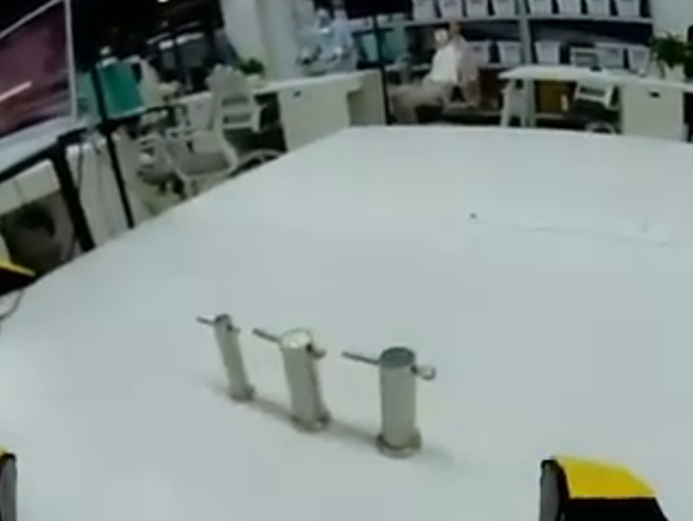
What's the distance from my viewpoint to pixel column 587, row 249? 44.8 cm.
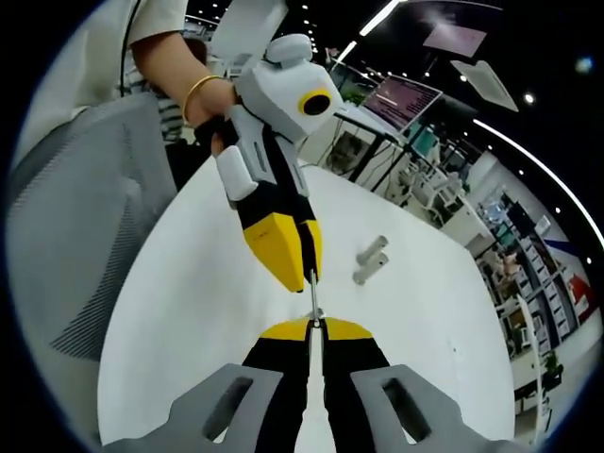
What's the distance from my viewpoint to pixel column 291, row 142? 17.5 cm.
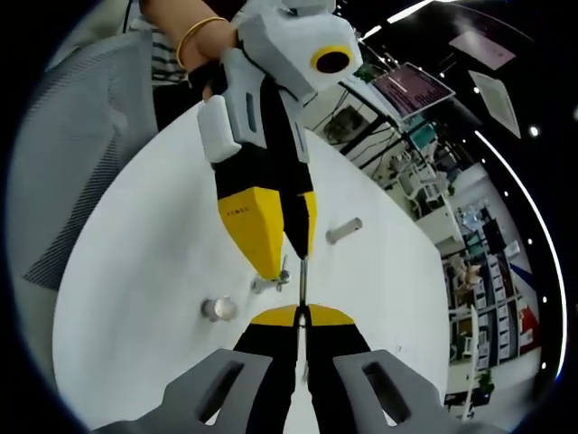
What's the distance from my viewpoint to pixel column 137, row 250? 14.7 cm.
